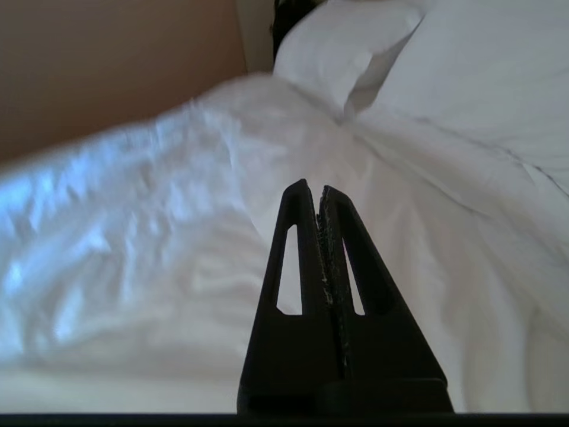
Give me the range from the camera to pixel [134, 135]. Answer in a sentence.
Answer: In this image, the depth of pixel [134, 135] is roughly 1.57 metres.
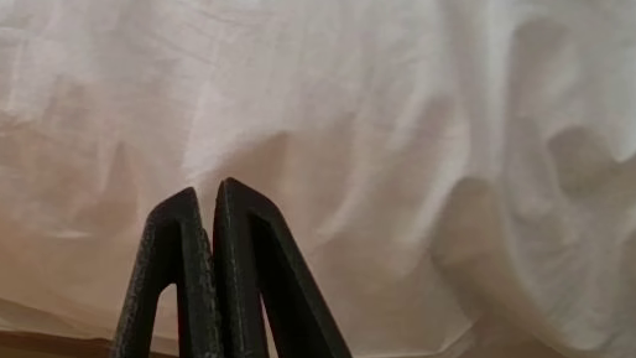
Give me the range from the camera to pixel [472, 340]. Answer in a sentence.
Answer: In this image, the depth of pixel [472, 340] is roughly 0.60 metres.
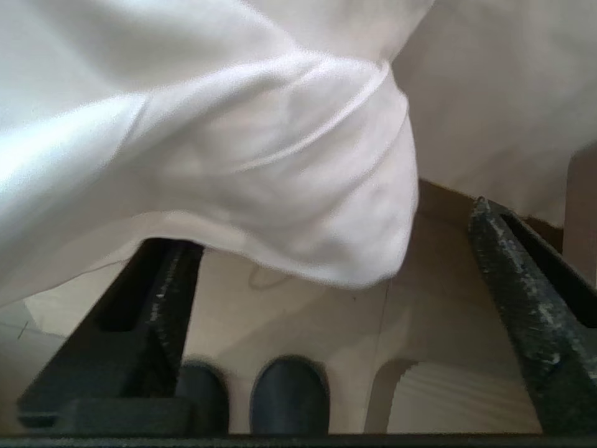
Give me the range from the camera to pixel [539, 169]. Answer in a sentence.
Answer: In this image, the depth of pixel [539, 169] is roughly 0.28 metres.
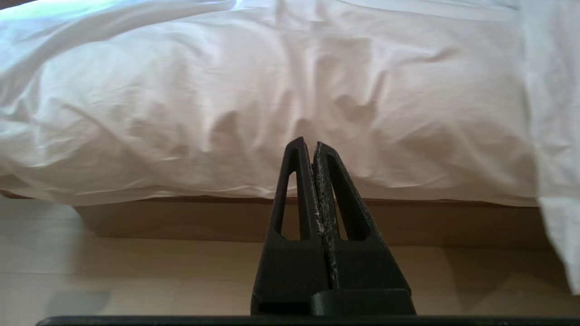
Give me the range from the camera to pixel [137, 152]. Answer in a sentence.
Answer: In this image, the depth of pixel [137, 152] is roughly 0.52 metres.
